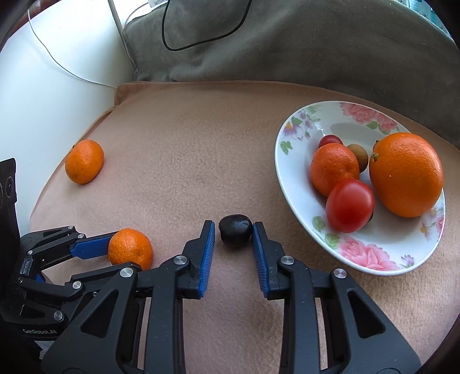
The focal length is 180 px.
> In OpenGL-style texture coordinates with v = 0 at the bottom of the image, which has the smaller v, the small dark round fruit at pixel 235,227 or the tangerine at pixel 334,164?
the small dark round fruit
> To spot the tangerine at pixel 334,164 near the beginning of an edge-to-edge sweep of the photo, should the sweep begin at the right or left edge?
right
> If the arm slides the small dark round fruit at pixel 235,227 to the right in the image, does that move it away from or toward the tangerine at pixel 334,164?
toward
